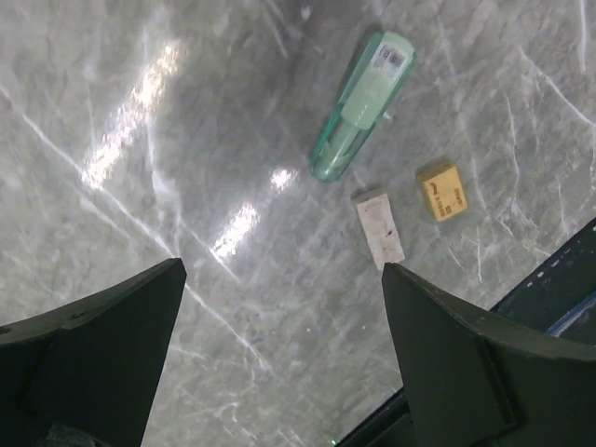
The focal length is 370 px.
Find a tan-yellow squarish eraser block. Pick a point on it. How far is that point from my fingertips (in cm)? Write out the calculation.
Where the fingertips would meet: at (282, 269), depth ~ 14.9 cm
Tan-yellow squarish eraser block: at (440, 181), depth ~ 22.3 cm
Forward = object depth - fingertip depth = 22.3 - 14.9 = 7.4 cm
Right of the fingertips ~ 9.4 cm
Down from the fingertips ~ -4.5 cm
Distance = sqrt(forward**2 + right**2 + down**2) = sqrt(7.4**2 + 9.4**2 + (-4.5)**2) = 12.8 cm
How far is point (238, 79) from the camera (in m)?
0.192
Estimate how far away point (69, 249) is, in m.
0.219
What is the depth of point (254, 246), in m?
0.238
